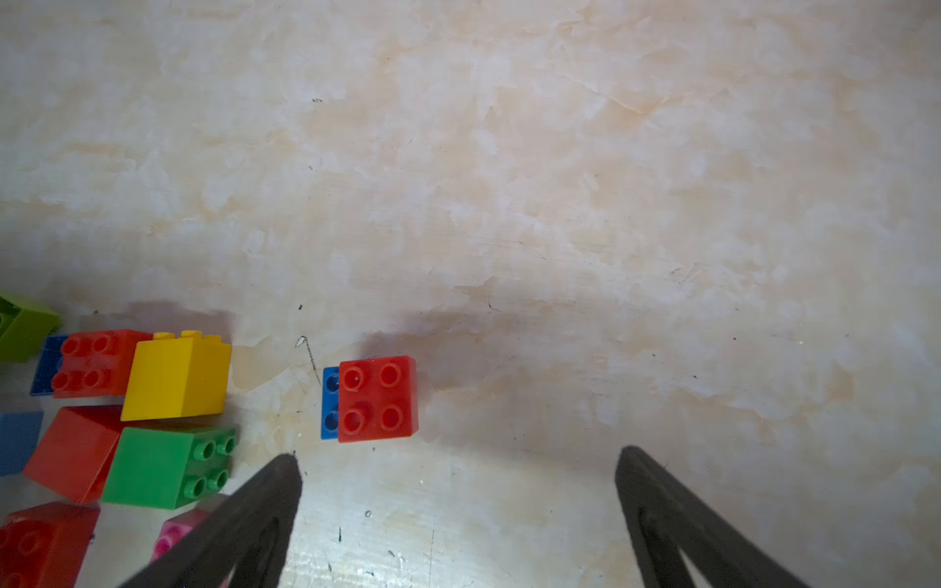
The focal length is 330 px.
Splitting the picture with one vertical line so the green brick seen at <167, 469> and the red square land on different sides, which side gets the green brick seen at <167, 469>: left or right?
Left.
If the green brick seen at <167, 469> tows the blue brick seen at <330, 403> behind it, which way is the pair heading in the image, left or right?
Left.
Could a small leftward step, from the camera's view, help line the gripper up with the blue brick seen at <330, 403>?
Yes.
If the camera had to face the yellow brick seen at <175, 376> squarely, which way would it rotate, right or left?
Left.
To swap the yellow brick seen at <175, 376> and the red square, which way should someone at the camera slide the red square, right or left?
Left.
